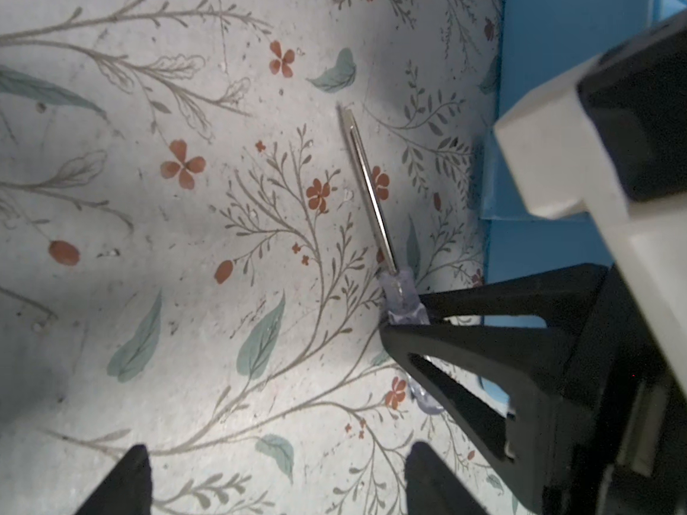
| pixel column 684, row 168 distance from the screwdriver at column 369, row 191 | 10.6 centimeters. |
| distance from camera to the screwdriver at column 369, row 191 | 18.1 centimeters. |
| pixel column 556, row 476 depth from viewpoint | 13.8 centimeters. |
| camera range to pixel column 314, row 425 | 17.1 centimeters. |
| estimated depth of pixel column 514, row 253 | 24.6 centimeters. |
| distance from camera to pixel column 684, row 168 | 9.3 centimeters. |
